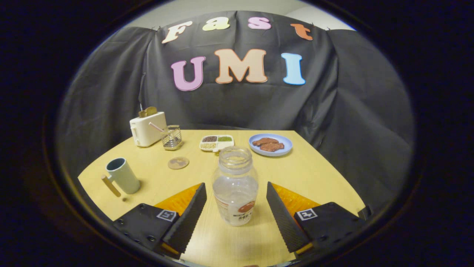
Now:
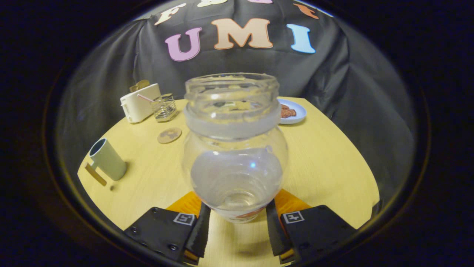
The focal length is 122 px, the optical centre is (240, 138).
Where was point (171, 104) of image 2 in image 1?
[177, 134]
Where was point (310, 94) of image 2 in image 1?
[299, 125]
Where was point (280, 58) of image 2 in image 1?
[273, 91]
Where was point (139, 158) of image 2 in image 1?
[152, 178]
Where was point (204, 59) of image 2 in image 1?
[205, 91]
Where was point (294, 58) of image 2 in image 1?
[285, 91]
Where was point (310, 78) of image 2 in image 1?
[300, 110]
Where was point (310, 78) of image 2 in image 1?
[299, 110]
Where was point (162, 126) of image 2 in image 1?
[170, 154]
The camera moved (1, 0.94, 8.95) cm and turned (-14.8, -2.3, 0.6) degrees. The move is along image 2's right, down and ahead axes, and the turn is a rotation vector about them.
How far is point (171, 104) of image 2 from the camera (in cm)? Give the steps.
Match in image 1: (177, 134)
Lens distortion: too large to triangulate
Depth ≈ 43.5 cm
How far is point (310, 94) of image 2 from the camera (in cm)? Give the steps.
Match in image 1: (299, 125)
Lens distortion: too large to triangulate
Depth ≈ 62.3 cm
